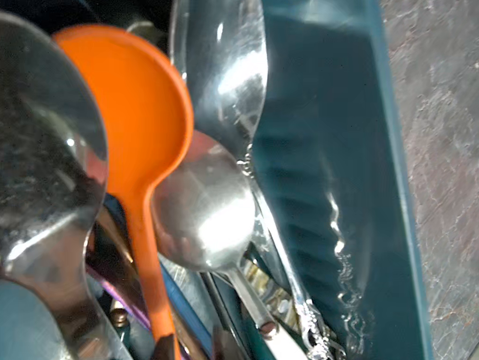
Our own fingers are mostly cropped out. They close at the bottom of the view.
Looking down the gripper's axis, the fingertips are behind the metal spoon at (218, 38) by 35 millimeters.
